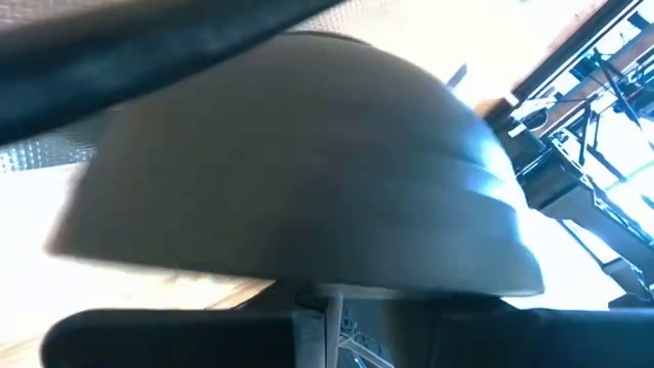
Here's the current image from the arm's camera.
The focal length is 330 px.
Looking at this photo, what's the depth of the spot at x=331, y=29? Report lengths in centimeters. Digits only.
14.6
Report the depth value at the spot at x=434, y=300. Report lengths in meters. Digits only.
0.062
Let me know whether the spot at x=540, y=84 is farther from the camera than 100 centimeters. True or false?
False
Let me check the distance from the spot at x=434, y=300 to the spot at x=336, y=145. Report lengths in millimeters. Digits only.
39
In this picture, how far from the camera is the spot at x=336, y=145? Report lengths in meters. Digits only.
0.077
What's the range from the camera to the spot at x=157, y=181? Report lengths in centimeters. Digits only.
7.2
